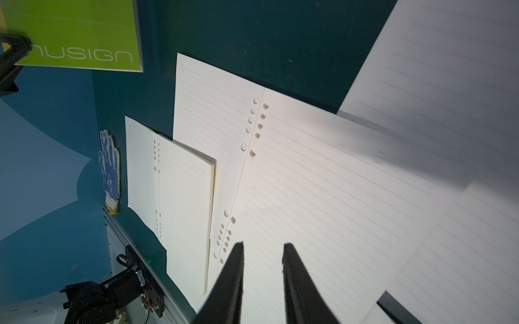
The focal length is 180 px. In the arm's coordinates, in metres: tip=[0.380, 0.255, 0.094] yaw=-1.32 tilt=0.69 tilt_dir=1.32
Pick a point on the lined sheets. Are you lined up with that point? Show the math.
Lined sheets: pixel (323, 182)
Spot straight below the gripper: (313, 207)
Offset right in the image: about 0.008 m
Offset up in the image: about 0.022 m
Image right, in the arm's axes = (cos(yaw), sin(yaw)) = (cos(-1.32), sin(-1.32)) = (0.248, -0.969)
Image up, in the arm's axes = (-sin(yaw), cos(yaw)) = (0.969, 0.248)
Move = offset right * image right + offset up * image up = 0.008 * (0.248, -0.969) + 0.022 * (0.969, 0.248) = (0.023, -0.002) m
Target = tip + move = (0.380, 0.255) + (0.023, -0.002) = (0.403, 0.253) m
Distance to move = sqrt(0.023^2 + (-0.002)^2) = 0.023 m
Lined up (within 0.02 m)? 0.023 >= 0.02, so no
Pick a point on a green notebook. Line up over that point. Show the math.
Green notebook: pixel (78, 34)
Spot straight below the gripper: (313, 207)
Offset right in the image: about -0.276 m
Offset up in the image: about 0.171 m
Image right, in the arm's axes = (cos(yaw), sin(yaw)) = (cos(-1.32), sin(-1.32)) = (0.248, -0.969)
Image up, in the arm's axes = (-sin(yaw), cos(yaw)) = (0.969, 0.248)
Move = offset right * image right + offset up * image up = -0.276 * (0.248, -0.969) + 0.171 * (0.969, 0.248) = (0.097, 0.310) m
Target = tip + move = (0.380, 0.255) + (0.097, 0.310) = (0.477, 0.565) m
Distance to move = sqrt(0.097^2 + 0.310^2) = 0.325 m
Already lined up (within 0.02 m)? 0.325 >= 0.02, so no
